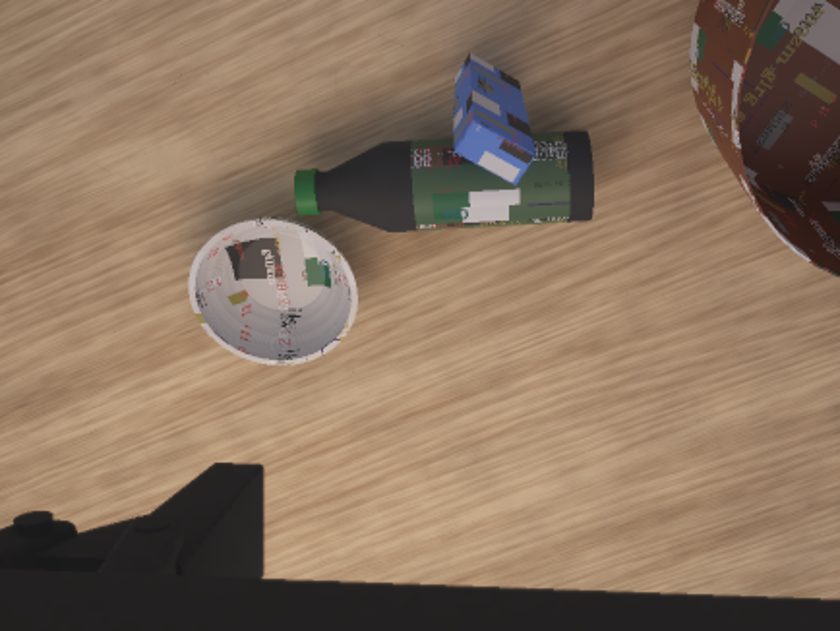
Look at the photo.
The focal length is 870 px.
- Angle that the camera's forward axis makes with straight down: 31°
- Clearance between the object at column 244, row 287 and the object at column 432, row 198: 0.6 cm
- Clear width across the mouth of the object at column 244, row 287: 10.6 cm
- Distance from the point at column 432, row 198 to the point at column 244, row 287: 17.4 cm
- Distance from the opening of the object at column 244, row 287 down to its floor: 3.2 cm
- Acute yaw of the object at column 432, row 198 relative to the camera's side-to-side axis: 5°
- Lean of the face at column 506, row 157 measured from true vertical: 90°
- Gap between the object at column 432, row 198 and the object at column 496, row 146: 1.1 cm
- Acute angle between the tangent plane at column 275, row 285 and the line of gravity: 90°
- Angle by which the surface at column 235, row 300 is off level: 44°
